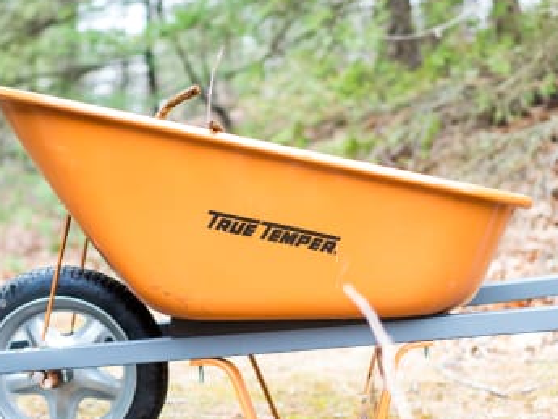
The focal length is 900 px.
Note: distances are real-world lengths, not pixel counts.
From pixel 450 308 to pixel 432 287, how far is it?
16cm

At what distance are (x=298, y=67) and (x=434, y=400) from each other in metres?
4.23

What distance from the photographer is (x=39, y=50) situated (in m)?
9.17

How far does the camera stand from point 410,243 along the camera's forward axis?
7.77ft

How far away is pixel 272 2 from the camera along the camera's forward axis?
7.20 metres

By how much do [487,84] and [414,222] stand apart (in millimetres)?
5039

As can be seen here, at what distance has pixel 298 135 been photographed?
26.0 ft

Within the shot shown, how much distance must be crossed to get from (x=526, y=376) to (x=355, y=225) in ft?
7.37

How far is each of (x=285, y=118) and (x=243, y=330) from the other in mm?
5660

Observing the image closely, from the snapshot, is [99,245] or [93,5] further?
[93,5]

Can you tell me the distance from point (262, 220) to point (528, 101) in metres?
5.08

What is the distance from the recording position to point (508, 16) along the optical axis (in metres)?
7.10

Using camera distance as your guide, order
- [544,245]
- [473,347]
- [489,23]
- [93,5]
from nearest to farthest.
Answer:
1. [473,347]
2. [544,245]
3. [489,23]
4. [93,5]

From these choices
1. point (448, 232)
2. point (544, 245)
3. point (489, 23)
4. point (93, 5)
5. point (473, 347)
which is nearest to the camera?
point (448, 232)

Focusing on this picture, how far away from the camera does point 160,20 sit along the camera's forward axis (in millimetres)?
7863

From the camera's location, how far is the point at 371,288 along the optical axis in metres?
2.41

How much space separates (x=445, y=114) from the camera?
7.46 m

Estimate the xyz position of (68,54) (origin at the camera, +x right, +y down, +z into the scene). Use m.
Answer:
(-2.10, -1.54, 9.14)

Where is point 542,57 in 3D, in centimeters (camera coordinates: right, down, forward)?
(195, -112, 673)

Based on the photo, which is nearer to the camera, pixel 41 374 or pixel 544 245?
pixel 41 374

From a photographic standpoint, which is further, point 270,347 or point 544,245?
point 544,245

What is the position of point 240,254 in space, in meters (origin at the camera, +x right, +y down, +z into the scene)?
(-0.10, 0.12, 2.38)

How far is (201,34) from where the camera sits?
27.8 ft
